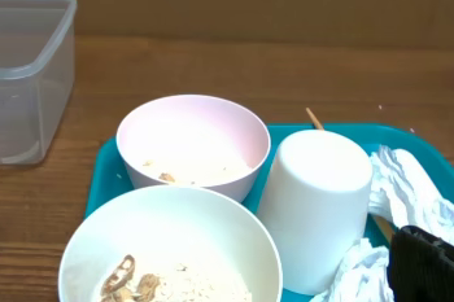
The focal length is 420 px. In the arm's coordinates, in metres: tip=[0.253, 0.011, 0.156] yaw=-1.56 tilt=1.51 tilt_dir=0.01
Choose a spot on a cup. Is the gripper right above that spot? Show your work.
Cup: pixel (322, 201)
Where the gripper would land: below the picture
Error right in the picture ≈ 0.078 m
Error up in the picture ≈ 0.107 m
Picture right, in the arm's axes = (cos(yaw), sin(yaw)) = (cos(-1.56), sin(-1.56)) = (0.011, -1.000)
Picture up, in the arm's axes = (-sin(yaw), cos(yaw)) = (1.000, 0.011)
Move = error right · picture right + error up · picture up = 0.078 · (0.011, -1.000) + 0.107 · (1.000, 0.011) = (0.108, -0.077) m
Target = tip + move = (0.253, 0.011) + (0.108, -0.077) = (0.361, -0.066) m
Length of the move = √(0.108² + (-0.077)²) = 0.133 m
Lined up (within 0.02 m)? 0.133 ≥ 0.02, so no
